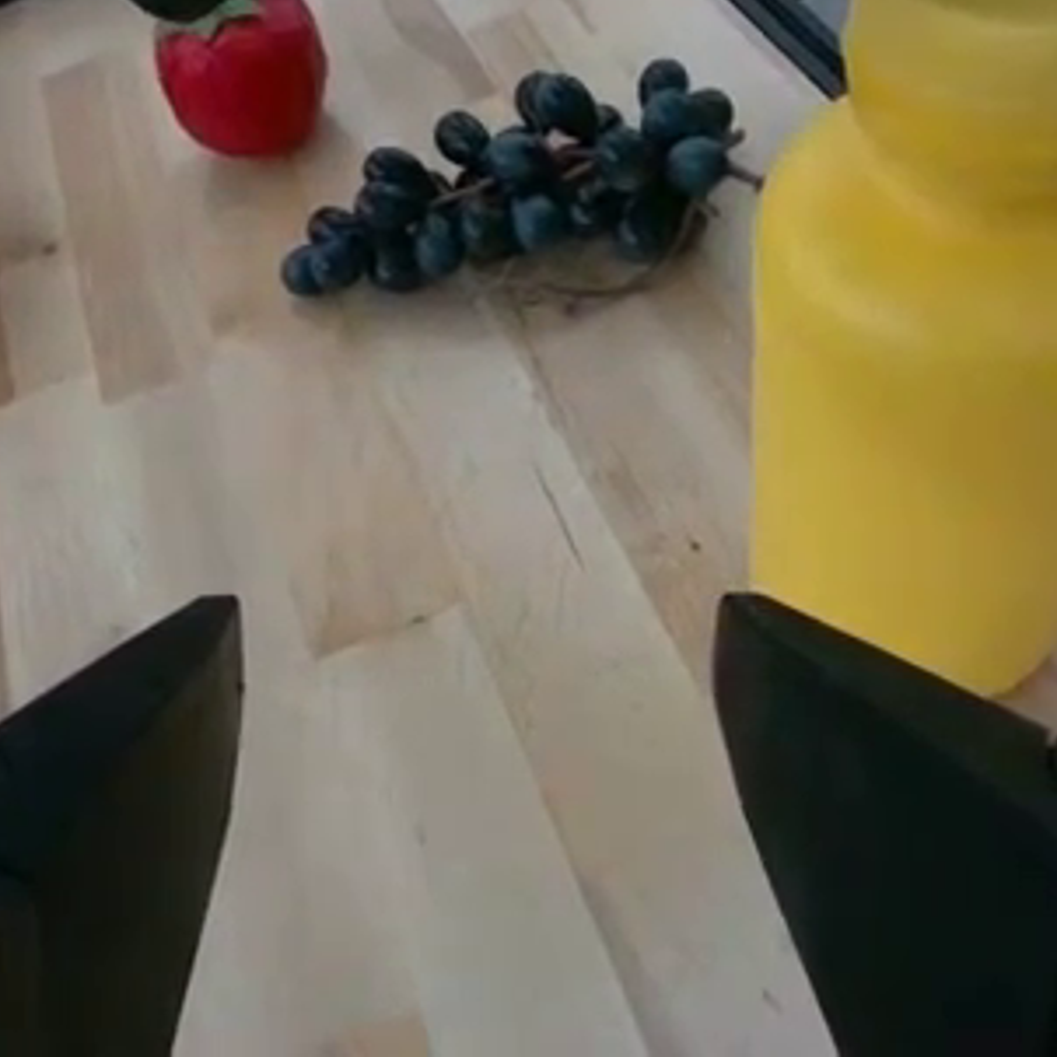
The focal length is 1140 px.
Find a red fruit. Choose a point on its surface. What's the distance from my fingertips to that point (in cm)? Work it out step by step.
Where the fingertips would meet: at (485, 635), depth: about 11.0 cm
Red fruit: at (239, 64), depth: about 40.8 cm
Forward = object depth - fingertip depth = 40.8 - 11.0 = 29.8 cm
Right of the fingertips: about -6.1 cm
Down from the fingertips: about -15.3 cm
Total distance = sqrt(forward^2 + right^2 + down^2) = sqrt(29.8^2 + (-6.1)^2 + (-15.3)^2) = 34.0 cm
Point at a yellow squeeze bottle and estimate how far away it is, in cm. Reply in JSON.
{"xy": [985, 323], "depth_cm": 17.0}
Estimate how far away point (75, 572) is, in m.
0.349
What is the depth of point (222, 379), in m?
0.383
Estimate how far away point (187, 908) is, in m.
0.087
